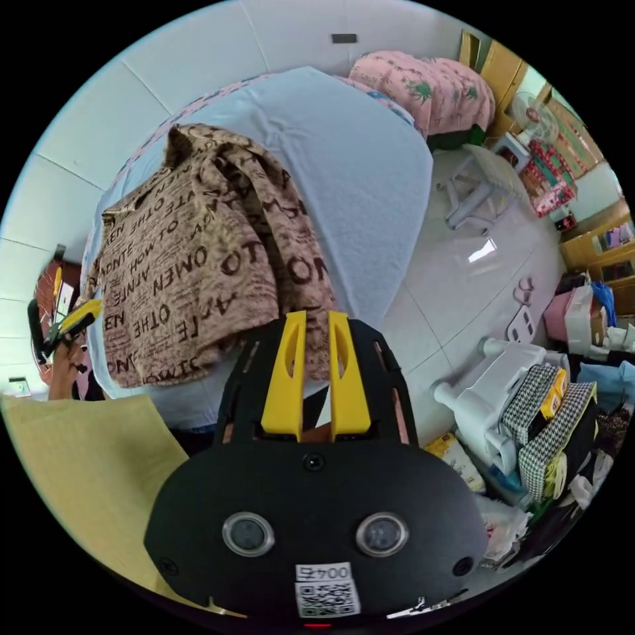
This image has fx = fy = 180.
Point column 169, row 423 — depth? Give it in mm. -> 299
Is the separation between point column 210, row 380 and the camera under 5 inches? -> Nope
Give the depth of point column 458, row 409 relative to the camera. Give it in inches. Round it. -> 29
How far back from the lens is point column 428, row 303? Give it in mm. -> 1015
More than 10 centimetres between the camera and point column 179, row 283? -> Yep
